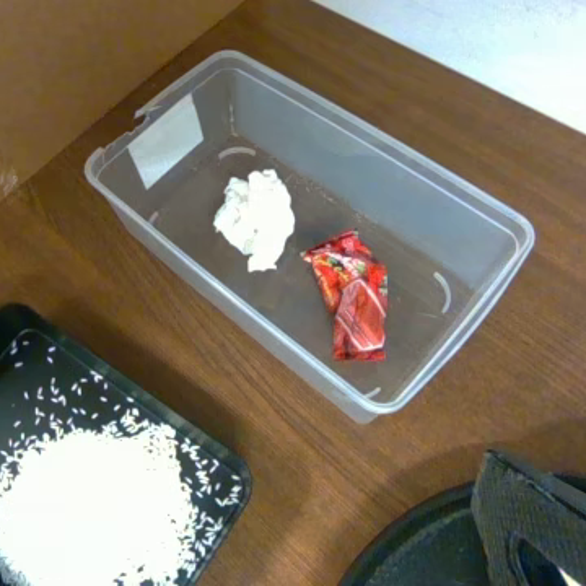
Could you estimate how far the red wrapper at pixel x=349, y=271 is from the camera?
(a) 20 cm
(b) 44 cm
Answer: (b) 44 cm
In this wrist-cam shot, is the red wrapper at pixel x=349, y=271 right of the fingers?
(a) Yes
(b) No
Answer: (a) Yes
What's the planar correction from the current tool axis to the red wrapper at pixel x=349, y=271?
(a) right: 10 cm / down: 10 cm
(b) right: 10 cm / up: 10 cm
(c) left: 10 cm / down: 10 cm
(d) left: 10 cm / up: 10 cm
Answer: (a) right: 10 cm / down: 10 cm
